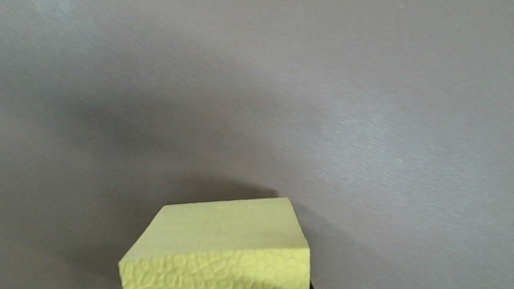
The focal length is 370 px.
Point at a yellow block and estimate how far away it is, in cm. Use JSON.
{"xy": [215, 274], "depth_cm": 11.7}
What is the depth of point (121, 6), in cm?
18.2
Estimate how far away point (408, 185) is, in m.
0.18
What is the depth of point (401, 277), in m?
0.19
